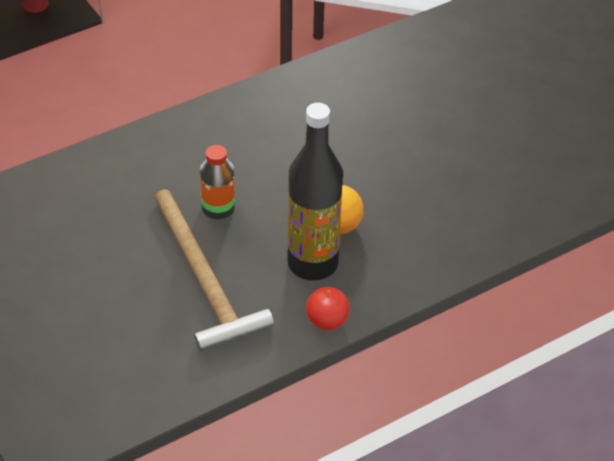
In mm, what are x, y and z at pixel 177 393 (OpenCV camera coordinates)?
(-177, 222, 1873)

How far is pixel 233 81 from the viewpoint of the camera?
3.505 metres

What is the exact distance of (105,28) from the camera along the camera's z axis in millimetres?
3637

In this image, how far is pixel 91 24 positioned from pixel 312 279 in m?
1.826

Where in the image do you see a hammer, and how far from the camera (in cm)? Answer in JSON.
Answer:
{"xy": [209, 285], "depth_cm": 197.1}

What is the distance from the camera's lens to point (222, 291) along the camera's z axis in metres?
1.968

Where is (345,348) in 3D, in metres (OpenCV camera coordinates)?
(0.055, 0.165, 1.933)

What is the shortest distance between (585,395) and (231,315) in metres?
0.515

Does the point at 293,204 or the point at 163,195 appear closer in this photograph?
the point at 293,204

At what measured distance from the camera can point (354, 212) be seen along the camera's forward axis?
2035 millimetres

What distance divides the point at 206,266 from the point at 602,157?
672mm

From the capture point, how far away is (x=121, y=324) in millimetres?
1952

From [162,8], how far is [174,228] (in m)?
1.762

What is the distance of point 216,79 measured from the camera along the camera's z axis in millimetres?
3508

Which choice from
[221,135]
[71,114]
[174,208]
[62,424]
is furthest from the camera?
[71,114]

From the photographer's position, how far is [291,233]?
196.7cm

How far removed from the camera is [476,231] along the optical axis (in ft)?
6.842

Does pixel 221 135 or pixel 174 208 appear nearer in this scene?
pixel 174 208
